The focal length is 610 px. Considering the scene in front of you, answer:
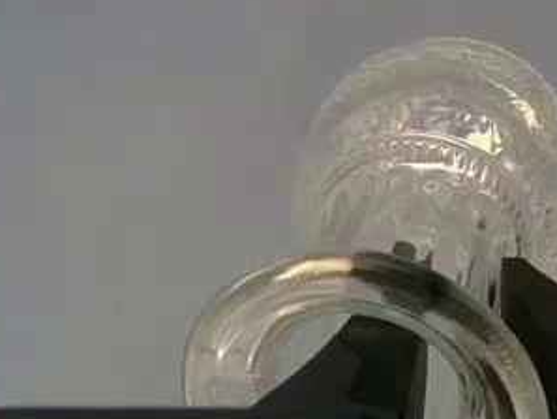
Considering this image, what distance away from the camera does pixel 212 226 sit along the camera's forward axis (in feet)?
0.85

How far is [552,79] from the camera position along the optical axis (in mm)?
213

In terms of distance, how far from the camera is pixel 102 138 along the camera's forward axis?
0.26 metres

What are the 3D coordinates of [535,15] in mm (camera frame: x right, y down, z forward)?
(95, -72, 209)

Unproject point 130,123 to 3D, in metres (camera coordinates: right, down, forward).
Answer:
(-0.057, -0.035, 0.256)

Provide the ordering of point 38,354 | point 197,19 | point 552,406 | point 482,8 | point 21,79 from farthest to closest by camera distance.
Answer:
point 38,354 > point 21,79 > point 197,19 > point 482,8 > point 552,406

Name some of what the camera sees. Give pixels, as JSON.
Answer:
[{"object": "clear vase", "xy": [441, 192]}]

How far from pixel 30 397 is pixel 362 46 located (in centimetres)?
21.4

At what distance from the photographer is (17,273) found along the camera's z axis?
11.22 inches

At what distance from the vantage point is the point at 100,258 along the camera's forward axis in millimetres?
275

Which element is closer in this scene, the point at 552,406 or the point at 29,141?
the point at 552,406

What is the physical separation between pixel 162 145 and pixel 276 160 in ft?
0.15

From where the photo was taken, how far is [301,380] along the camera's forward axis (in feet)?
0.22

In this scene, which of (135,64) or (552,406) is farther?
(135,64)

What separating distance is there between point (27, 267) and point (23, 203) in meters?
0.03

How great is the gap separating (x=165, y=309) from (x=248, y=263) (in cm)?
4.2

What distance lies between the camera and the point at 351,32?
227 mm

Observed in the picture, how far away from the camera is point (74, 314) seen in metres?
0.28
